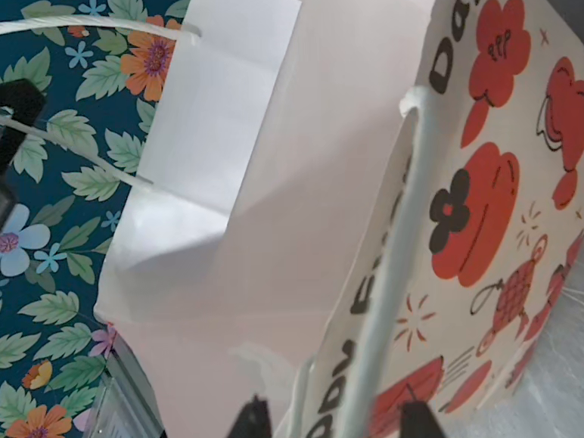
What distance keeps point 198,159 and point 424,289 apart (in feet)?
0.44

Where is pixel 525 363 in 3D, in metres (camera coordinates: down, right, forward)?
(0.088, 0.157, 0.346)

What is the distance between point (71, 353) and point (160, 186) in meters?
0.58

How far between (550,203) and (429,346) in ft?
0.31

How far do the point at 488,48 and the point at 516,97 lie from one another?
1.28 inches

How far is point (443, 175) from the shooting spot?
0.17 m

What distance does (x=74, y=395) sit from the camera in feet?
2.60

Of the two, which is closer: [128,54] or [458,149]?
[458,149]

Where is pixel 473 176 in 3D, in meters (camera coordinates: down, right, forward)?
(-0.015, 0.068, 0.185)

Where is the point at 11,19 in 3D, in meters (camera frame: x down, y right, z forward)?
(-0.205, -0.302, 0.551)

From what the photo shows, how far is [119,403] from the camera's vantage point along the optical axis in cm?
76.0

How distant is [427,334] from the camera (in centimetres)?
19.8

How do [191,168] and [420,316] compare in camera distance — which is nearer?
[420,316]

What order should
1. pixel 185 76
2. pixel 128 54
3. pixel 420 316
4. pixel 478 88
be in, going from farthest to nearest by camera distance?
pixel 128 54 → pixel 185 76 → pixel 420 316 → pixel 478 88

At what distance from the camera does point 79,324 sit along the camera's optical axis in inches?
29.74

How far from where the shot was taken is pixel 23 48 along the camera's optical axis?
0.57 meters

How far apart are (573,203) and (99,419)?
2.392 feet

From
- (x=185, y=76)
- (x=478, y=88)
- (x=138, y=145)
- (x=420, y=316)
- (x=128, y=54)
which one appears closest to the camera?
(x=478, y=88)

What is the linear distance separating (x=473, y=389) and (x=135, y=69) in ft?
1.78

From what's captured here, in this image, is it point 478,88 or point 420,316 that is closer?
point 478,88

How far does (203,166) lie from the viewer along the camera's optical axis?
264 millimetres

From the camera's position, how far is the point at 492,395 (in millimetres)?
342

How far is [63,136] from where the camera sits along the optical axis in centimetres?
63.7
